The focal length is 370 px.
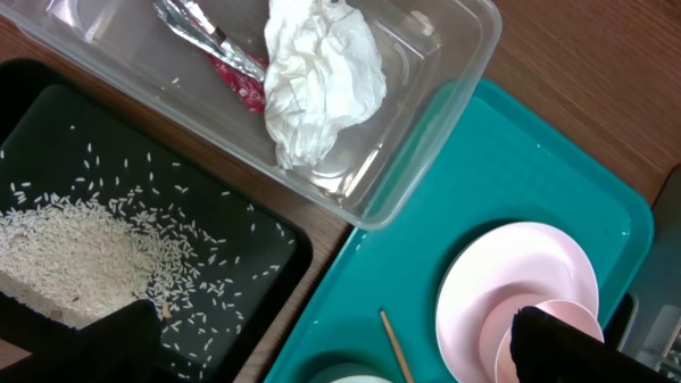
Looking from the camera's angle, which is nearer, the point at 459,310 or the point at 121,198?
the point at 121,198

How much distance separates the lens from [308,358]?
1.167 feet

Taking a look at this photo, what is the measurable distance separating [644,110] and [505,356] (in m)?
0.322

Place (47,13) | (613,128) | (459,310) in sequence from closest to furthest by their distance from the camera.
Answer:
(47,13)
(459,310)
(613,128)

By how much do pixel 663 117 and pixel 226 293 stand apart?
0.516 meters

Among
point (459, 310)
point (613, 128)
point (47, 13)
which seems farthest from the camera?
point (613, 128)

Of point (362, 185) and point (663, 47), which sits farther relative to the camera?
point (663, 47)

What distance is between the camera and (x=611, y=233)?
0.416 meters

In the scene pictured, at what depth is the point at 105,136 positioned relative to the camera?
0.306 meters

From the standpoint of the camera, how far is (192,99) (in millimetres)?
316

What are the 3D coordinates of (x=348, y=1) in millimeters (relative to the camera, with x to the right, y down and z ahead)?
(7, -174, 337)

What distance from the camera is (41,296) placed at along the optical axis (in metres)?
0.304

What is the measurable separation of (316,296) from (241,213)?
4.08 inches

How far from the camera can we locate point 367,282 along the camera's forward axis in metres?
0.363

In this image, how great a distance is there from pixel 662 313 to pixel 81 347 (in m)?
0.492

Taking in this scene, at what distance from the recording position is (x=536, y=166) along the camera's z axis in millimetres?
392

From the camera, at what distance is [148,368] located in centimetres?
9.1

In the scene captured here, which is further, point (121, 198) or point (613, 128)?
point (613, 128)

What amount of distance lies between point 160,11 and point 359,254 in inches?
10.30

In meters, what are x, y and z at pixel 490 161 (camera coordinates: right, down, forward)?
(0.155, -0.031, 0.381)

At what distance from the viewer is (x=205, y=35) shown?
27.6 centimetres

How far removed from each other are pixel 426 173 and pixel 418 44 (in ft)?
0.405

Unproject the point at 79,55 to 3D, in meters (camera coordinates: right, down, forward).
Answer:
(-0.200, -0.104, 0.278)
